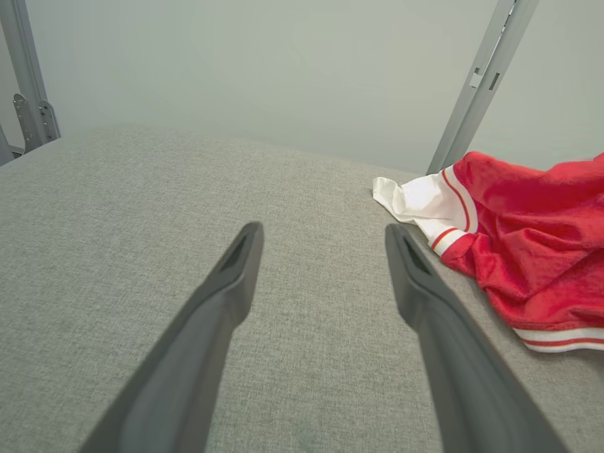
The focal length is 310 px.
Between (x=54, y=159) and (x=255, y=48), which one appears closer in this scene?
(x=54, y=159)

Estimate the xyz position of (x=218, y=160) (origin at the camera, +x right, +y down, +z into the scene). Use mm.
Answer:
(-100, -80, 371)

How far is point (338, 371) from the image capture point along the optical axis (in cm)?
18.9

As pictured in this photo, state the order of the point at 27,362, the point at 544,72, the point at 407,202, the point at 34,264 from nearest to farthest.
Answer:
the point at 27,362 < the point at 34,264 < the point at 407,202 < the point at 544,72

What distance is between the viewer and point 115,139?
15.34 inches

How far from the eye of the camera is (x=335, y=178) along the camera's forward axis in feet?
1.242

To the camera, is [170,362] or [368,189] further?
[368,189]

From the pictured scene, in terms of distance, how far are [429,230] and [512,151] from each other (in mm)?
589

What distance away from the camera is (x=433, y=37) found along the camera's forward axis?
0.584 meters

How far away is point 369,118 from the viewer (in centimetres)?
68.9

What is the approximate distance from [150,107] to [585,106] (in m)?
0.993

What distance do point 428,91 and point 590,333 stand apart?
576 mm

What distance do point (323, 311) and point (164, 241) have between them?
13.8cm

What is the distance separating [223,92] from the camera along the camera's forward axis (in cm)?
69.3

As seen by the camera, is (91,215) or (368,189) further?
(368,189)

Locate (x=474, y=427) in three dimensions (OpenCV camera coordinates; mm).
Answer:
(30, 35, 52)

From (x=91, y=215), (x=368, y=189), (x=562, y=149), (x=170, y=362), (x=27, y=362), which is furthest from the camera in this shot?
(x=562, y=149)

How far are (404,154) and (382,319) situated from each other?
59.6 cm

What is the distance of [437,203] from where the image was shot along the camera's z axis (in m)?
0.305

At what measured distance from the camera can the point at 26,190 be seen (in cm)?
28.2

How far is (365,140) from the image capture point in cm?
72.0

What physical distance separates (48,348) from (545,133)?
0.905 metres

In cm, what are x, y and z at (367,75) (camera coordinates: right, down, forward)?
(14.0, -32.2, 63.8)
